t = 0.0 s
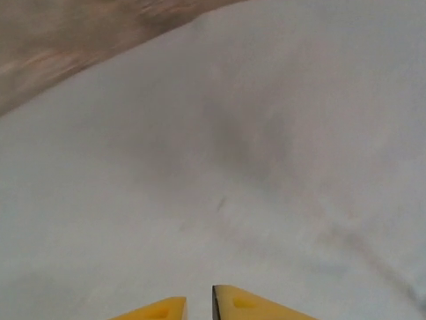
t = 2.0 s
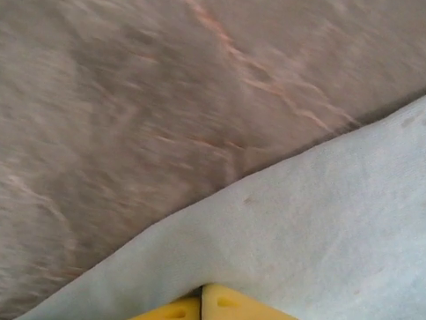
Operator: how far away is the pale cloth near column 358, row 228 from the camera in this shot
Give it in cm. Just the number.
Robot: 9.3
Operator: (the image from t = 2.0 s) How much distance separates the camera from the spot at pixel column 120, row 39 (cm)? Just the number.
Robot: 7.3
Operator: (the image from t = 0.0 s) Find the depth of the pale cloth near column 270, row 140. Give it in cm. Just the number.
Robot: 13.7
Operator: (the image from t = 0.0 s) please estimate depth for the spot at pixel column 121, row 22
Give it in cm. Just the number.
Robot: 11.9
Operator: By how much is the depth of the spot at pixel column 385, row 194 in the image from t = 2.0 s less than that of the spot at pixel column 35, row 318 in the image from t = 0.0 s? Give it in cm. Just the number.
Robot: 3.6
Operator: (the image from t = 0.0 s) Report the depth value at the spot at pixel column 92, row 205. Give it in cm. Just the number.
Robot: 12.6
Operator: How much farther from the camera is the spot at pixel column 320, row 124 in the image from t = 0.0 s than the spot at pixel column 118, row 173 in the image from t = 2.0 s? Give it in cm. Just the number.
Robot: 6.2
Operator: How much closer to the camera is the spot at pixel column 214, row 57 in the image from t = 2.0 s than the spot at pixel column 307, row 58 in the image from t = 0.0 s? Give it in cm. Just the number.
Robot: 5.8
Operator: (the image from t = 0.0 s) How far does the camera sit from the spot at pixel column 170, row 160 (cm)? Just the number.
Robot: 13.0
